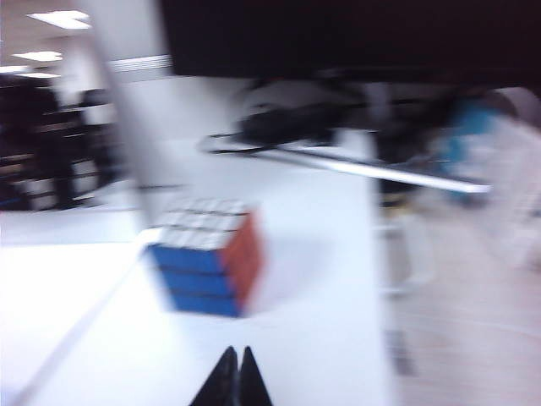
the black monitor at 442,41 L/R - Right
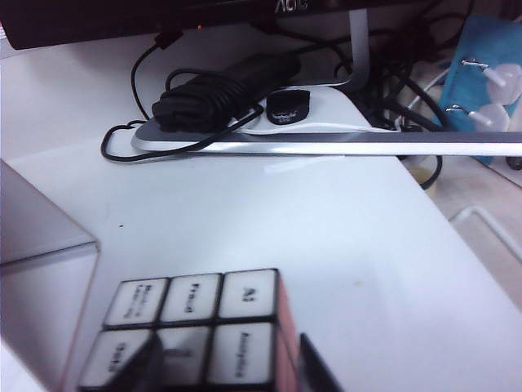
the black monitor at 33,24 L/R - Left
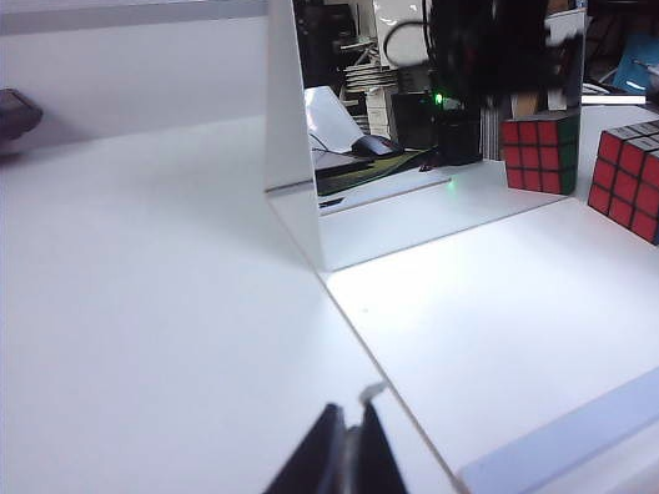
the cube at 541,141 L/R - Right
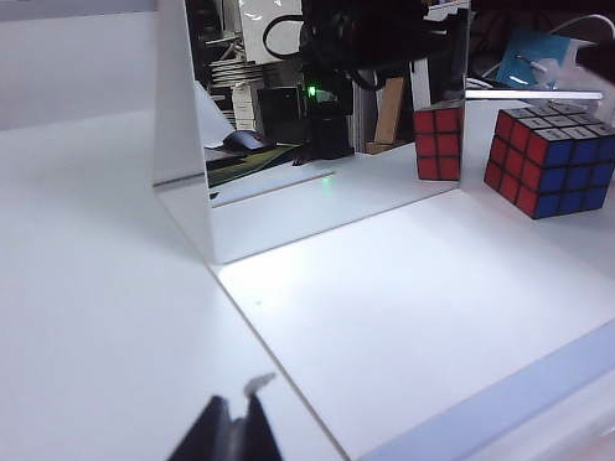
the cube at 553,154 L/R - Right
